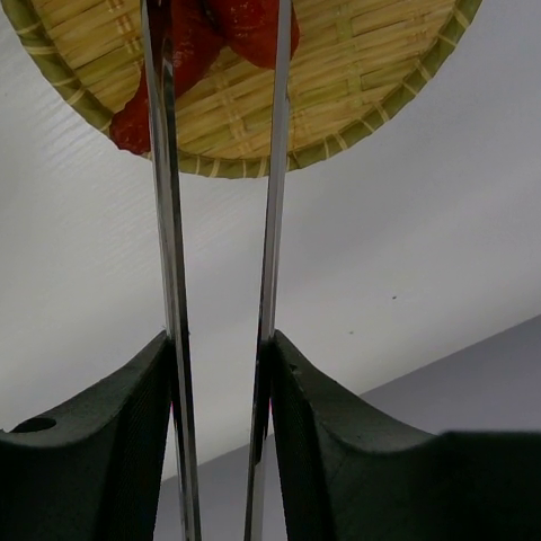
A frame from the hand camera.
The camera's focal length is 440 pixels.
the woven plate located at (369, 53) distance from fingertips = 13.2 cm
